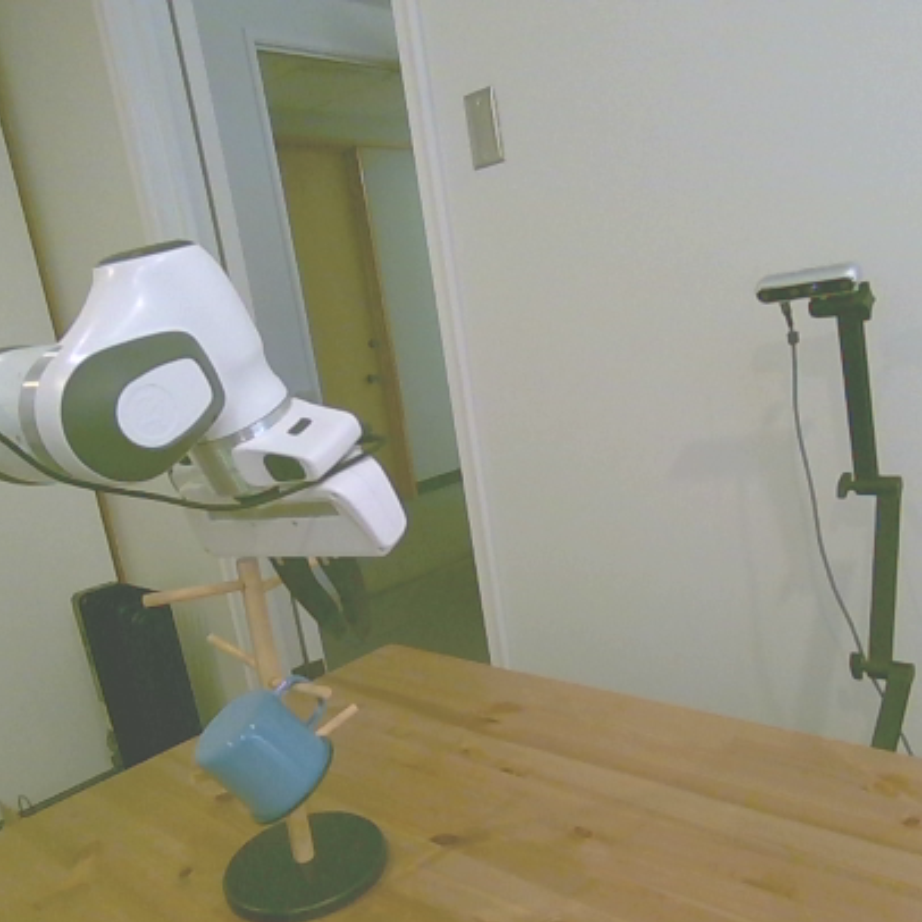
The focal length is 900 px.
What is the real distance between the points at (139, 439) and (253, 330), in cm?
13.0
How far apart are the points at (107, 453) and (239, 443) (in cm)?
10.7
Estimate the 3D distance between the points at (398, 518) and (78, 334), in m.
0.25
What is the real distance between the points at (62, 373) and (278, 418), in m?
0.15
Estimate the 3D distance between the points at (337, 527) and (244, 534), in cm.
10.1
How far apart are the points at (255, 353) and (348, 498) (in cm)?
12.2
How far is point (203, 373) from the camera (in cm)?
59.0
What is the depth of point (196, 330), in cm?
60.1
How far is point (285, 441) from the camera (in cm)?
64.4
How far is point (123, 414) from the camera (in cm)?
54.9
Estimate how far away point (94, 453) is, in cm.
54.8
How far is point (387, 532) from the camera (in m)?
0.68
